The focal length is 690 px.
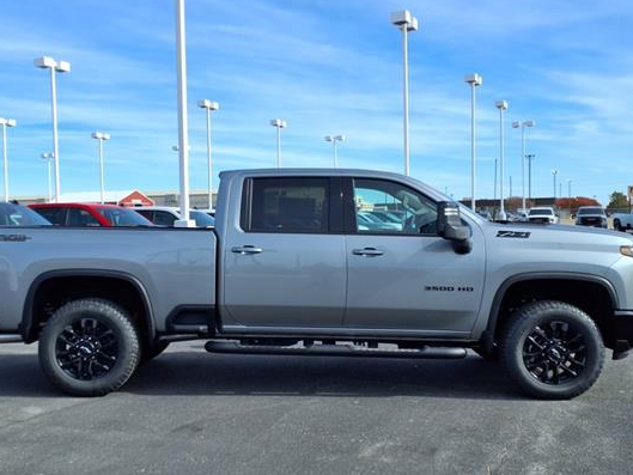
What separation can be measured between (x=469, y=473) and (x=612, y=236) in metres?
2.71

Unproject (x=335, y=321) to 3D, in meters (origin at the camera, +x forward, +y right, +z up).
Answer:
(6.04, 0.17, -0.73)

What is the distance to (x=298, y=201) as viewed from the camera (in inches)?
243

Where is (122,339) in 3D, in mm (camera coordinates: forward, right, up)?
(6079, -1718, -901)

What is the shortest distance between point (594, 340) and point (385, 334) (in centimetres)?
173

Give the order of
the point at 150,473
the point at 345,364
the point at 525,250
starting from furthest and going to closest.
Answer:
1. the point at 345,364
2. the point at 525,250
3. the point at 150,473

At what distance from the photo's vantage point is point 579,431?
5.15 metres

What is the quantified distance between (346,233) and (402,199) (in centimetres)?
60

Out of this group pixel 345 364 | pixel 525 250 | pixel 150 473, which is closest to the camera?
pixel 150 473

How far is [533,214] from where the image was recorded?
43.0 meters

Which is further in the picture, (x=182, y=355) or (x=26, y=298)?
(x=182, y=355)

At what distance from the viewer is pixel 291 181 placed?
20.5 ft

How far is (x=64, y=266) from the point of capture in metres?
6.03

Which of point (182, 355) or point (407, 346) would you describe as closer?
point (407, 346)

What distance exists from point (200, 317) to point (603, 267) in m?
3.47

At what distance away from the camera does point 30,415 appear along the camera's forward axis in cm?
565

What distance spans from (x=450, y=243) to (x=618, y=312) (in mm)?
1517

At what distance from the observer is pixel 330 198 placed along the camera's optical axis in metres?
6.13

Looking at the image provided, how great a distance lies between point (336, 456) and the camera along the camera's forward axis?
182 inches

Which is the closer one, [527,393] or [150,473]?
[150,473]

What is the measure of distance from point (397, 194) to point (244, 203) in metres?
1.37

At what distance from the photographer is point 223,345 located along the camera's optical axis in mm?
6103

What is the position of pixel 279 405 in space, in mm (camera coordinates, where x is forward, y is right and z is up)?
(5878, -317, -1428)
